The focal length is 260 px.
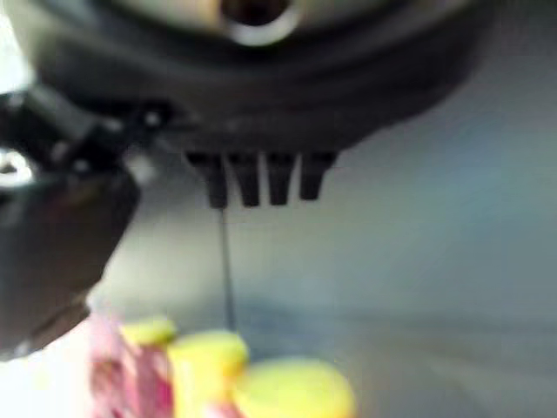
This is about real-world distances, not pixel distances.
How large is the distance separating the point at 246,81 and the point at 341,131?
2.6 cm

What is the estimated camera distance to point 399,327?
272mm

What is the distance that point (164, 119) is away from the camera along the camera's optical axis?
60 millimetres

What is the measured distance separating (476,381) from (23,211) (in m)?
0.320

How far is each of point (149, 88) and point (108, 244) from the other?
69 millimetres

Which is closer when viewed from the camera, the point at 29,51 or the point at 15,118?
the point at 29,51

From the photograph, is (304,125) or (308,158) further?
(308,158)

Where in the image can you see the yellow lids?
(291,387)

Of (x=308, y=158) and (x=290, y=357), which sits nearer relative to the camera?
(x=308, y=158)

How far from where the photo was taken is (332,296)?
331 mm

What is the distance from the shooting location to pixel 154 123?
0.202 ft

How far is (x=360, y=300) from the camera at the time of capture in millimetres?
304

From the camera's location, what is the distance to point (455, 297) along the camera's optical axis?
24.0cm

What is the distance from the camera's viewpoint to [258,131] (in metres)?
0.062

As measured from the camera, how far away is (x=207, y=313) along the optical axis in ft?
1.638

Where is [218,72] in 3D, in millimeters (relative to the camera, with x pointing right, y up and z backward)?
(-10, 25, -46)

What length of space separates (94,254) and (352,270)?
0.899ft

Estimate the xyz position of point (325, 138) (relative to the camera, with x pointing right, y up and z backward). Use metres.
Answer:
(0.012, 0.020, -0.065)
